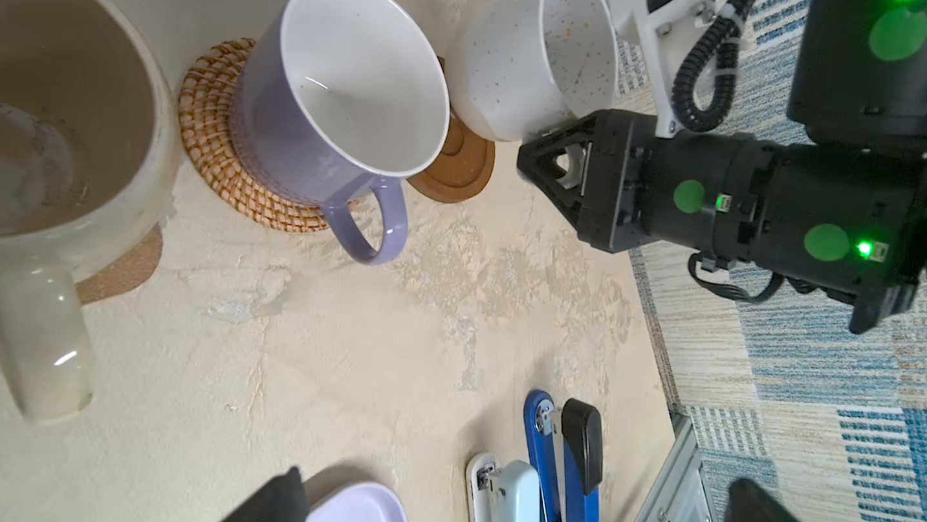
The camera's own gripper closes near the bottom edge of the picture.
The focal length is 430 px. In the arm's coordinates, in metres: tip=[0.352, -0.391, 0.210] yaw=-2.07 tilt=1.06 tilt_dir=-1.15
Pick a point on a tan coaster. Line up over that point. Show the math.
Tan coaster: at (207, 90)
Going straight down, the gripper lands at: (223, 447)
Gap right in the picture ≈ -0.039 m
Gap up in the picture ≈ 0.166 m
Picture right, in the arm's axes = (cos(yaw), sin(yaw)) = (cos(-2.07), sin(-2.07)) = (-0.479, -0.878)
Picture up, in the arm's axes = (-sin(yaw), cos(yaw)) = (0.878, -0.479)
Move = gap right · picture right + gap up · picture up = -0.039 · (-0.479, -0.878) + 0.166 · (0.878, -0.479) = (0.164, -0.045) m
Goal = tip + move = (0.352, -0.391) + (0.164, -0.045) = (0.516, -0.436) m
Length of the move = √(0.164² + (-0.045)²) = 0.170 m
Lined up already (within 0.02 m)? 0.170 ≥ 0.02, so no
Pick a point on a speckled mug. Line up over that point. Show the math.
Speckled mug: at (531, 58)
Going straight down, the gripper lands at: (223, 447)
Gap right in the picture ≈ 0.086 m
Gap up in the picture ≈ 0.199 m
Picture right, in the arm's axes = (cos(yaw), sin(yaw)) = (cos(-2.07), sin(-2.07)) = (-0.479, -0.878)
Picture up, in the arm's axes = (-sin(yaw), cos(yaw)) = (0.878, -0.479)
Move = gap right · picture right + gap up · picture up = 0.086 · (-0.479, -0.878) + 0.199 · (0.878, -0.479) = (0.134, -0.171) m
Goal = tip + move = (0.352, -0.391) + (0.134, -0.171) = (0.486, -0.562) m
Length of the move = √(0.134² + (-0.171)²) = 0.217 m
Lined up already (within 0.02 m)? 0.217 ≥ 0.02, so no
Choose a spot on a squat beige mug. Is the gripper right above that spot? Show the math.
Squat beige mug: at (48, 149)
Going straight down, the gripper lands at: (223, 447)
Gap right in the picture ≈ -0.087 m
Gap up in the picture ≈ 0.113 m
Picture right, in the arm's axes = (cos(yaw), sin(yaw)) = (cos(-2.07), sin(-2.07)) = (-0.479, -0.878)
Picture up, in the arm's axes = (-sin(yaw), cos(yaw)) = (0.878, -0.479)
Move = gap right · picture right + gap up · picture up = -0.087 · (-0.479, -0.878) + 0.113 · (0.878, -0.479) = (0.141, 0.022) m
Goal = tip + move = (0.352, -0.391) + (0.141, 0.022) = (0.493, -0.369) m
Length of the move = √(0.141² + 0.022²) = 0.143 m
Lined up (within 0.02 m)? 0.143 ≥ 0.02, so no
